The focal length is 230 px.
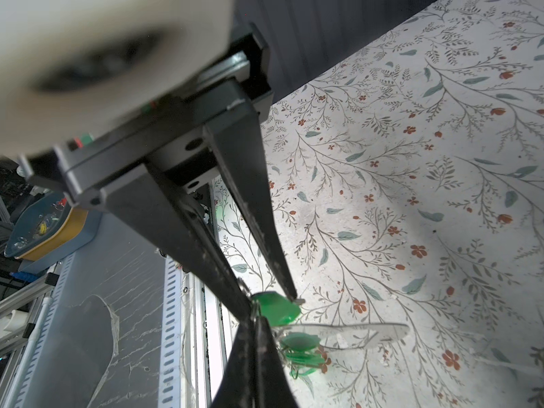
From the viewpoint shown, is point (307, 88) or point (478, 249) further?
point (307, 88)

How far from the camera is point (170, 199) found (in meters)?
0.087

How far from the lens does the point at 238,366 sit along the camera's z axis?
68 mm

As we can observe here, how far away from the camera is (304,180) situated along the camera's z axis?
0.425 meters

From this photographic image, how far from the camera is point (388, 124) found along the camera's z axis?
413mm

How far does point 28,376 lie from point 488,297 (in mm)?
782

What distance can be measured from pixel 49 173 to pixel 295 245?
31.6cm

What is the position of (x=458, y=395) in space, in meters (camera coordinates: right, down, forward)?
(0.167, 0.162, 0.224)

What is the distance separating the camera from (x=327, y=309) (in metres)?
0.300

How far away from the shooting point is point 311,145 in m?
0.463

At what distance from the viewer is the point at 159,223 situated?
8.3 cm

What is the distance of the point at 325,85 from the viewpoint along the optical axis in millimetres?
546

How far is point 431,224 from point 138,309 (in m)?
0.493

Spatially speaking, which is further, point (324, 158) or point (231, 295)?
point (324, 158)

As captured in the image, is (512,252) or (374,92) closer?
(512,252)

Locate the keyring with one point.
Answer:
(347, 332)

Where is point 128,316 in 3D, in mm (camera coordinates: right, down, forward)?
(-272, 199, 419)

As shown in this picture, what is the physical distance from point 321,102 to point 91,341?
0.658 m
